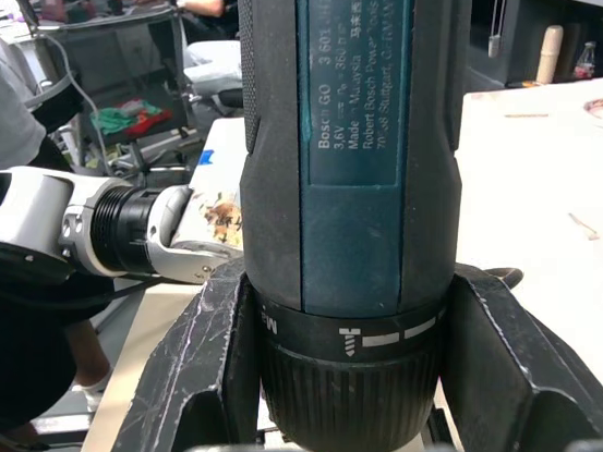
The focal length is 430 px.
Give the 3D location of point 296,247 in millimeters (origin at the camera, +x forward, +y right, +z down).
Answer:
(67, -1, 3)

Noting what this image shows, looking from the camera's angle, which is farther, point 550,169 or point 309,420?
point 550,169

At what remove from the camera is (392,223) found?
6.5cm

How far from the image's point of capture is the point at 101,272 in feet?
0.892

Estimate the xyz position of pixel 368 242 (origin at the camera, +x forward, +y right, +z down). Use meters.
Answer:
(0.065, 0.010, 0.002)

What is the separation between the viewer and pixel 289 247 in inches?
2.67

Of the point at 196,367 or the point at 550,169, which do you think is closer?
the point at 196,367

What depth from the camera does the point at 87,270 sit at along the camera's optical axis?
0.279 metres

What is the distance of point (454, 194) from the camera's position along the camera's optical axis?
6.8 centimetres

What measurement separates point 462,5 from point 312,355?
6.0 centimetres

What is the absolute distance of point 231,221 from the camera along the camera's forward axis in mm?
245

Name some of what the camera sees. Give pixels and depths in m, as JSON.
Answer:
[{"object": "screwdriver", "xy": [353, 180], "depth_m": 0.063}]

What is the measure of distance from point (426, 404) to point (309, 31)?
7.2 centimetres

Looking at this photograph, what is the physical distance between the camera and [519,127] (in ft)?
1.843

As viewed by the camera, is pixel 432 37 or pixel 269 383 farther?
pixel 269 383

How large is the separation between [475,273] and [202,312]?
4.9 cm

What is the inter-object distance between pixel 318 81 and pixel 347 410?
5.6 centimetres

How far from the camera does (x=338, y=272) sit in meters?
0.067
